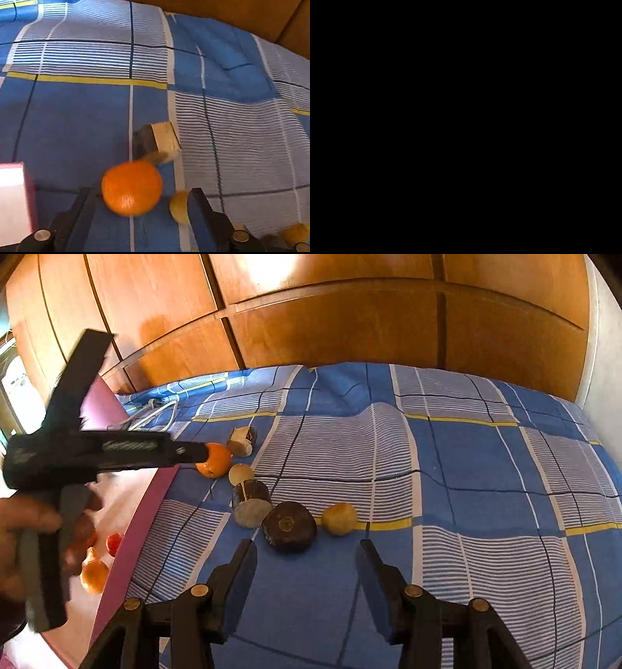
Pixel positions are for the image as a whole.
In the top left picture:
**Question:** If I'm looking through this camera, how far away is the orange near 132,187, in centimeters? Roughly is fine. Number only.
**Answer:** 13

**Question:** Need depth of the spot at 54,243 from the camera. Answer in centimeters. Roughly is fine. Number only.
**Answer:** 7

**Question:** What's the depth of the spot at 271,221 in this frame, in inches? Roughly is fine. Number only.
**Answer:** 7

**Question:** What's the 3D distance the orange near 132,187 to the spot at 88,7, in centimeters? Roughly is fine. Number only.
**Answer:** 24

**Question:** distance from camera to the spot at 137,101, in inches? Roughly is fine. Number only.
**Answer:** 8

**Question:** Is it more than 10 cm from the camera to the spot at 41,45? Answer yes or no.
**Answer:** Yes.

